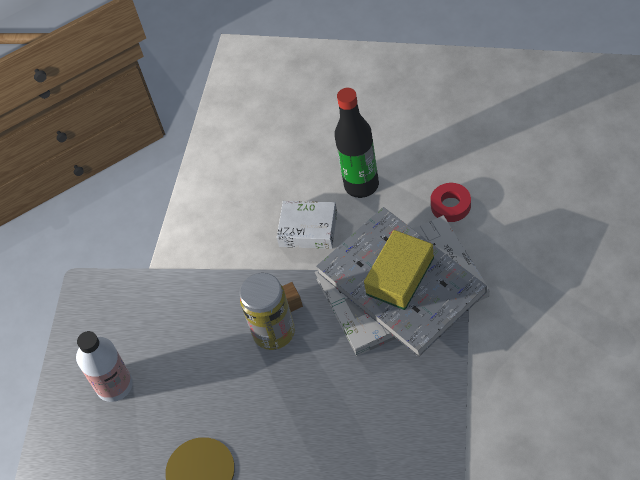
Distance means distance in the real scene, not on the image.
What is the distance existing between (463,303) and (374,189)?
29.0 centimetres

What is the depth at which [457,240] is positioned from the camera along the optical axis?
1.88 meters

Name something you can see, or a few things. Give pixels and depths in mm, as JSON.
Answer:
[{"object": "book", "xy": [430, 298], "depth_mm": 1799}, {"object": "jar", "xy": [267, 311], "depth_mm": 1740}]

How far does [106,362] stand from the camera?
68.38 inches

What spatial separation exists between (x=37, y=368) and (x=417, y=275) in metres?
1.47

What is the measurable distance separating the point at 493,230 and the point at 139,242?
56.55 inches

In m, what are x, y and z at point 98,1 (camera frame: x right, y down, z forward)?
(-0.524, -0.564, 2.778)

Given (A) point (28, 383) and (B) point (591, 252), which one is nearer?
(B) point (591, 252)

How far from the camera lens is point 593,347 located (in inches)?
69.67

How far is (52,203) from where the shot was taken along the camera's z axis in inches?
127.36

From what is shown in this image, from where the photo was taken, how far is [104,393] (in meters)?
1.80

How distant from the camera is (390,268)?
70.51 inches

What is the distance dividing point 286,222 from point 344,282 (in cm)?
16.5

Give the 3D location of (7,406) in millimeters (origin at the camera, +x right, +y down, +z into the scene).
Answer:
(-772, 412, 2902)

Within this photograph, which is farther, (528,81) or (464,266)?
(528,81)

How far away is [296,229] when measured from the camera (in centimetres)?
192.1

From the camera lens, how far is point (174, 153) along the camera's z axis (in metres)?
3.28
